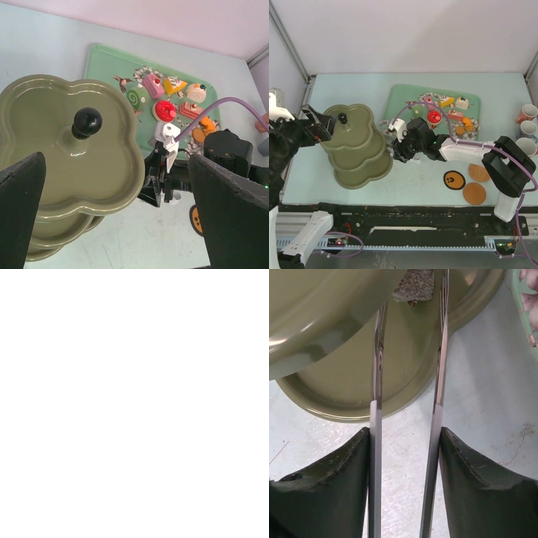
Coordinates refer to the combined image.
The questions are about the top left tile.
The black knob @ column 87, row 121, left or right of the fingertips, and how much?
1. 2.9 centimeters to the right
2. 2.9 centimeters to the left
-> 2
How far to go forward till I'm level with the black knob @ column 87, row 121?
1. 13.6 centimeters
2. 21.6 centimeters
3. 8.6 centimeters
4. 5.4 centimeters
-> 3
